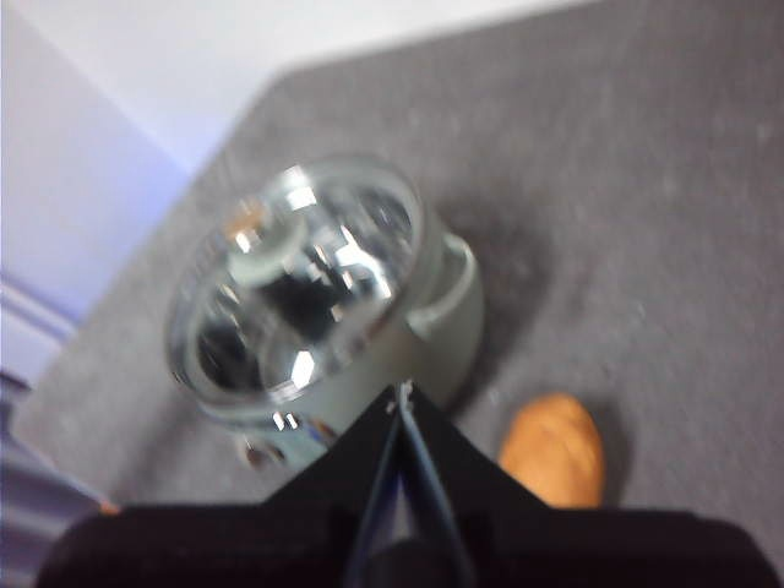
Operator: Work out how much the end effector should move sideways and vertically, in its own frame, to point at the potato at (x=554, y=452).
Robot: 0.095 m right; 0.143 m down
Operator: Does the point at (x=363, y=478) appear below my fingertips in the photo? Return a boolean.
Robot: true
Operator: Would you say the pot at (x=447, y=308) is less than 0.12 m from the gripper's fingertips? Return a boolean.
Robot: false
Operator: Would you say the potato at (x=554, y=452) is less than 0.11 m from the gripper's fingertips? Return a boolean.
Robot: false
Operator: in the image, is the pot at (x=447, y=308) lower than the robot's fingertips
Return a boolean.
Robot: false
